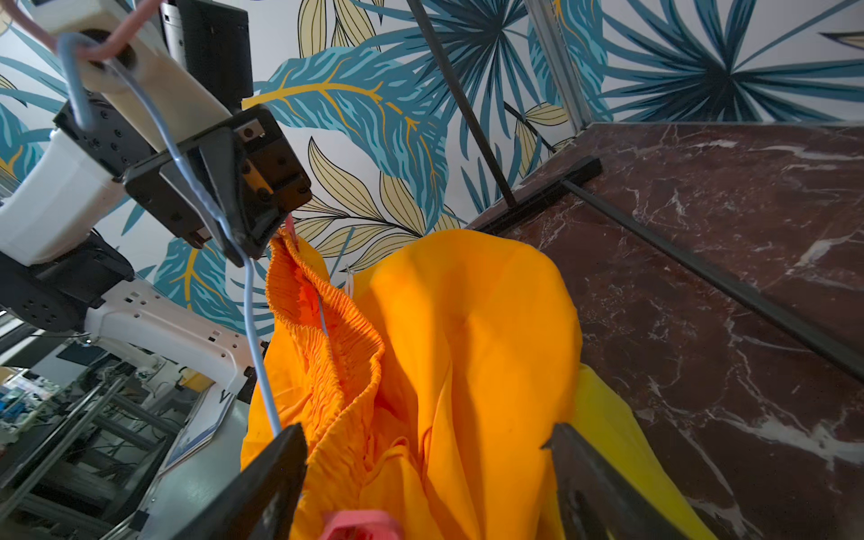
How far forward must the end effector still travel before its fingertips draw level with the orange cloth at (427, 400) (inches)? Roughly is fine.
approximately 3 in
